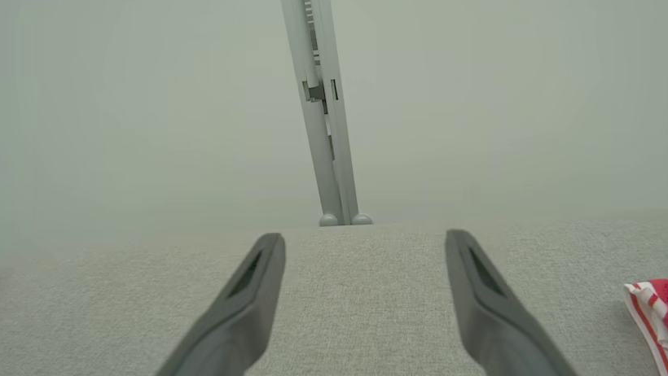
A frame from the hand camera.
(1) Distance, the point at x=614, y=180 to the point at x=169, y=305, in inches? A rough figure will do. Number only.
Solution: 29
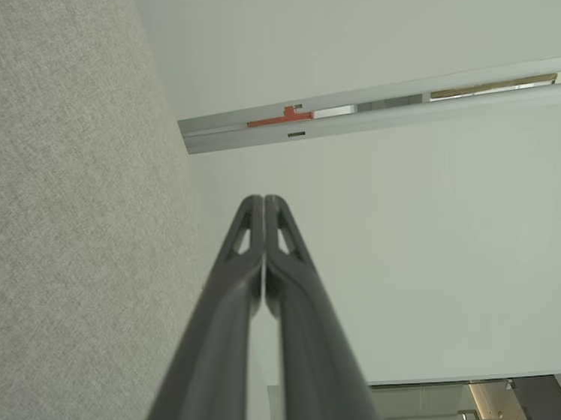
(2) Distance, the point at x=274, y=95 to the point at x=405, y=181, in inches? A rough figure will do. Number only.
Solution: 12
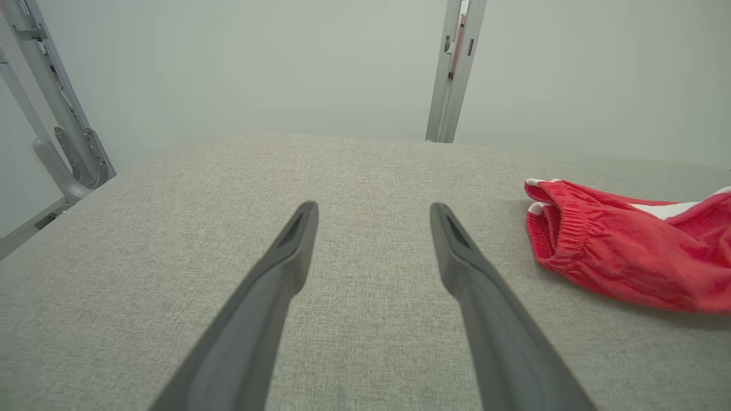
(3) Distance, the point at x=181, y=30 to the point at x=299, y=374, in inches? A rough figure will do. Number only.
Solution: 32
